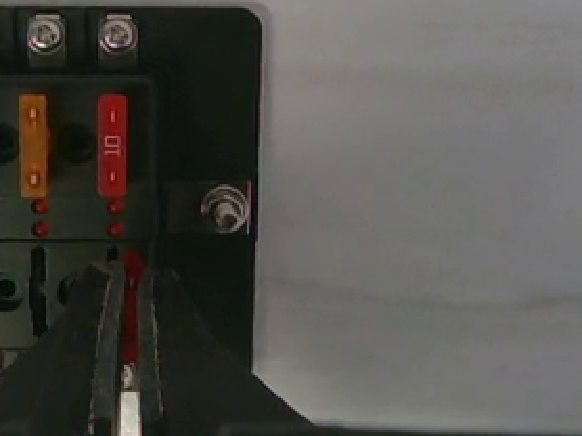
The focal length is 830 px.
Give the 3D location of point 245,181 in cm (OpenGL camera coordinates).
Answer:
(-1.0, 0.8, -18.1)

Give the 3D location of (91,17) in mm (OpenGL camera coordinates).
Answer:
(-43, 43, -170)

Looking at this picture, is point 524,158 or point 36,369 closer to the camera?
point 36,369

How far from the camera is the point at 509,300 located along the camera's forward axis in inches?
7.92

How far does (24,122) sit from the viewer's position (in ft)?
0.517

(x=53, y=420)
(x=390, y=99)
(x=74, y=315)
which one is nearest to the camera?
(x=53, y=420)

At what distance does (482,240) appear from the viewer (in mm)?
197

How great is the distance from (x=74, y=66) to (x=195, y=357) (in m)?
0.091

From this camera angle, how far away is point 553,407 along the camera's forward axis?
20.8 centimetres

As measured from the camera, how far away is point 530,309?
0.202 metres

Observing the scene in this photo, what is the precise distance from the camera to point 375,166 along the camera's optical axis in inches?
7.48

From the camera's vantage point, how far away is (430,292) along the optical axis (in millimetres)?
198

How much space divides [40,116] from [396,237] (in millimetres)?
85

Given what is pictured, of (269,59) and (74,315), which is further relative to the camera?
(269,59)

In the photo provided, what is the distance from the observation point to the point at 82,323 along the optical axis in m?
0.108

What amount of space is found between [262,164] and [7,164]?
57 mm

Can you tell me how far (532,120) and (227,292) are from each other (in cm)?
7.8

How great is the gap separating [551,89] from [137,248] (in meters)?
0.098

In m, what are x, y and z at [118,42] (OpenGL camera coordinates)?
(-0.036, 0.037, -0.170)

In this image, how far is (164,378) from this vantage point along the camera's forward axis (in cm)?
9.2

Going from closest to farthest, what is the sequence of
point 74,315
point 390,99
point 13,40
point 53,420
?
point 53,420 < point 74,315 < point 13,40 < point 390,99
